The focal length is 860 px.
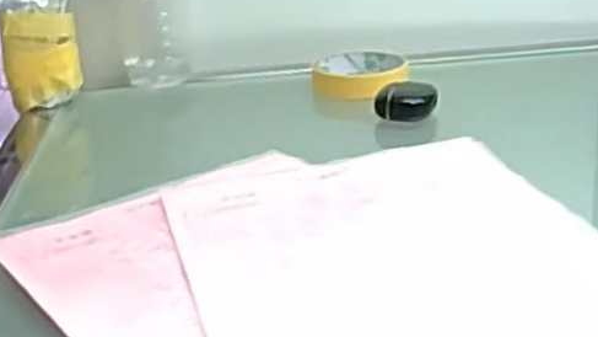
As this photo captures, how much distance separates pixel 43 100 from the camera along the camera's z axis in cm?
73.6

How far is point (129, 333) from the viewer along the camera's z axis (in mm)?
401

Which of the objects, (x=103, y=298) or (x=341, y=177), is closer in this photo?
(x=103, y=298)

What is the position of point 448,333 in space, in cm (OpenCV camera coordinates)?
(6.7, 7.4, 39.2)

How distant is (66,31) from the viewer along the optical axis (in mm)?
729

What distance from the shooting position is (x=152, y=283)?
44.4cm

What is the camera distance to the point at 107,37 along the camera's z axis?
2.616 ft

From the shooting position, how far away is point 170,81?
805mm

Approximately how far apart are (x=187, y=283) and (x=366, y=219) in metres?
0.111

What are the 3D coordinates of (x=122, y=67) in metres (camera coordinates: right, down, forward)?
(-0.167, -0.096, 0.806)

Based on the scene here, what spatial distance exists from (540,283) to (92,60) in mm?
521

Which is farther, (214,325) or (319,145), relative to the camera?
(319,145)

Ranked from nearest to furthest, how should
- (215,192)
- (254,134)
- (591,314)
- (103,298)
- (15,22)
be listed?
(591,314) → (103,298) → (215,192) → (15,22) → (254,134)

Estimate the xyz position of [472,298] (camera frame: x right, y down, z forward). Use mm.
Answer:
(81, 61, 413)

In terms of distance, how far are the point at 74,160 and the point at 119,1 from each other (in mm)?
152

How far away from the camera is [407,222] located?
478 millimetres

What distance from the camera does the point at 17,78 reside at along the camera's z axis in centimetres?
72.5

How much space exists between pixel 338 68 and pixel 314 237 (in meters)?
0.339

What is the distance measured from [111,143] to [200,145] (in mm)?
82

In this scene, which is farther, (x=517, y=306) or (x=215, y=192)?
(x=215, y=192)

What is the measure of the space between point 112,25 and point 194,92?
10.2 cm

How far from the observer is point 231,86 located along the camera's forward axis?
2.557 ft

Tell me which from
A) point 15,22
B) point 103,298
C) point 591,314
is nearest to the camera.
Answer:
point 591,314
